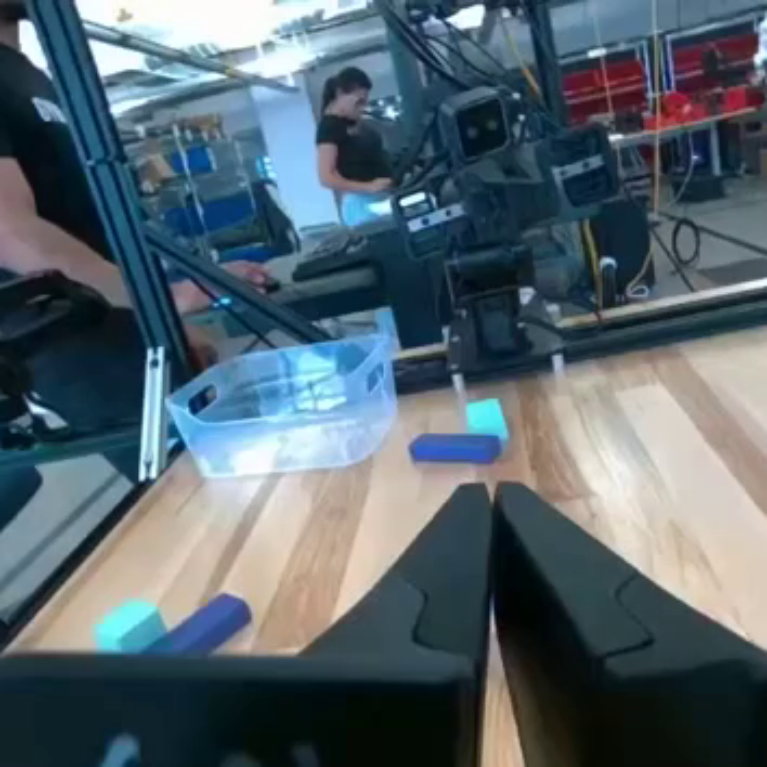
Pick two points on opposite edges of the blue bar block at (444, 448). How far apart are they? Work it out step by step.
Actual size ≈ 7.9 cm
Edge pixels: (410, 448), (501, 448)
Apparent size = 501 − 410 = 91 px
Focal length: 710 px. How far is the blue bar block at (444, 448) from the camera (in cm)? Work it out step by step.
Depth = focal length × actual size / apparent size = 710 × 7.9 / 91 = 61.6 cm
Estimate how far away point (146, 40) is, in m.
4.062
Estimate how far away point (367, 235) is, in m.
1.209
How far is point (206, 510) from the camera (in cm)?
60.4
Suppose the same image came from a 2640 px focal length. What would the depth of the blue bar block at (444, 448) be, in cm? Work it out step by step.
Depth = focal length × actual size / apparent size = 2640 × 7.9 / 91 = 229.2 cm
